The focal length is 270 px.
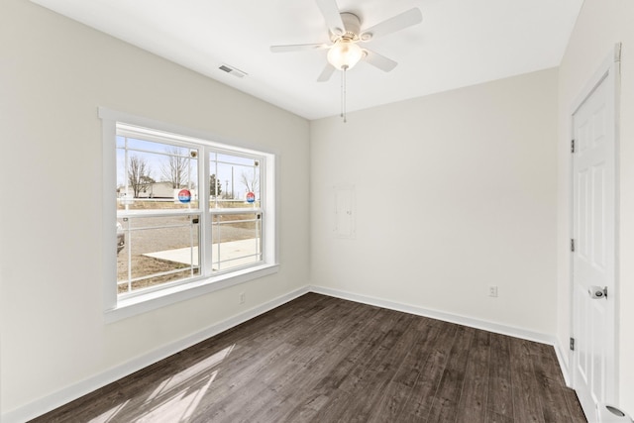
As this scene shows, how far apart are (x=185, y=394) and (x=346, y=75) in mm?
3223

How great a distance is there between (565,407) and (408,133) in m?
2.96

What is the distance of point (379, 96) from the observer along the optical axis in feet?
11.3

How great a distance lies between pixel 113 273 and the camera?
218 centimetres

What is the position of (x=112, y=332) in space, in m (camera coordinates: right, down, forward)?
(-1.65, 0.98, 2.18)

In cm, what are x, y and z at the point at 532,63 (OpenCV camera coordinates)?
(210, -144, 262)

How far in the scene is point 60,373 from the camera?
6.29 ft

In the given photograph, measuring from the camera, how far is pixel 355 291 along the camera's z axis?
13.2 ft

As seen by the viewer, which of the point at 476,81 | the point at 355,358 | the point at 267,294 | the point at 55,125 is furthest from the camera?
the point at 267,294

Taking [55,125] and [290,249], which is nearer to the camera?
[55,125]

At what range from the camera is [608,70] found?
4.50 feet

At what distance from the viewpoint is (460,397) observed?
201 centimetres

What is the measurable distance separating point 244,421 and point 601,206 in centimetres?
255

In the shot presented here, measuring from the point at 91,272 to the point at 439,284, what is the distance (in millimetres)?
3529

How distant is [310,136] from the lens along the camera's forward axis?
14.5ft

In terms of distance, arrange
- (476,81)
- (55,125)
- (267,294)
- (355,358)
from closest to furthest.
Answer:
(55,125), (355,358), (476,81), (267,294)

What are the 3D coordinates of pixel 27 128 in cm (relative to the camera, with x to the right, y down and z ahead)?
(-191, -55, 178)

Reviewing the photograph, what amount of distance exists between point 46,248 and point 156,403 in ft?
4.39

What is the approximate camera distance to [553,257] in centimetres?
272

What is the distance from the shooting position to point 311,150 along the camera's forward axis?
4430mm

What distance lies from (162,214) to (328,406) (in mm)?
2231

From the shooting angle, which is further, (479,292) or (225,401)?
(479,292)
